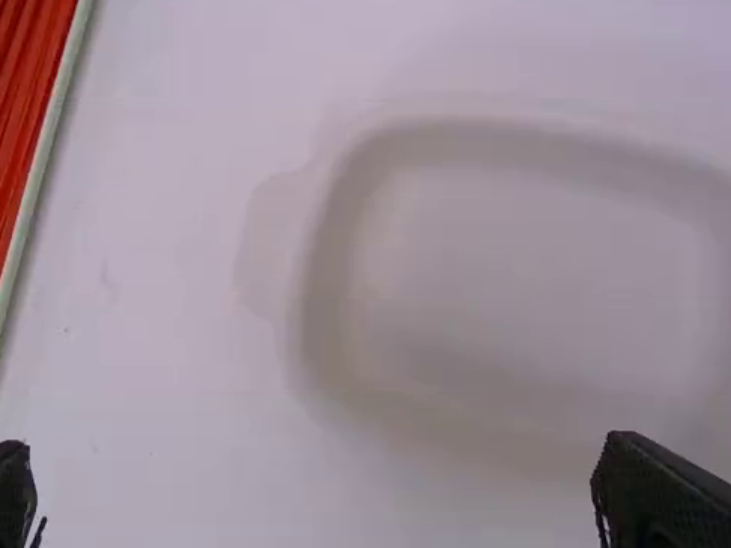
The remaining forward travel before the fingers are even with the dish at [540, 292] is sixteen centimetres.
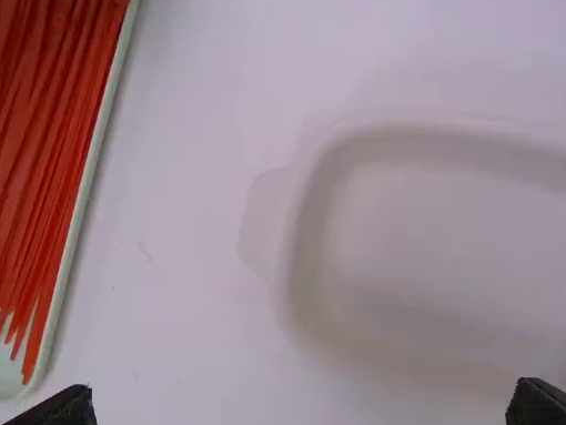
The remaining forward travel before the fingers are even with the white dish at [467, 254] is sixteen centimetres.
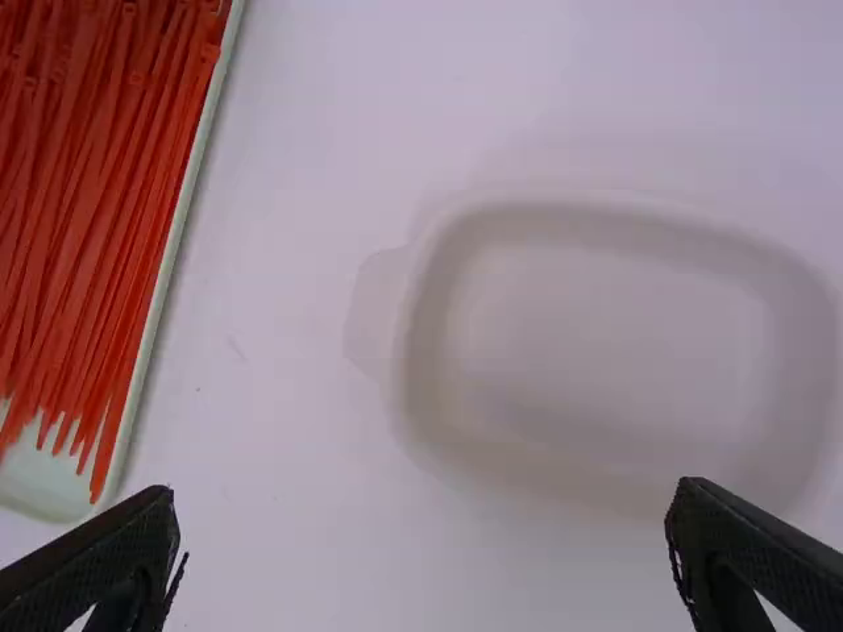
The remaining forward travel before the fingers are even with the white dish at [593, 350] is sixteen centimetres.
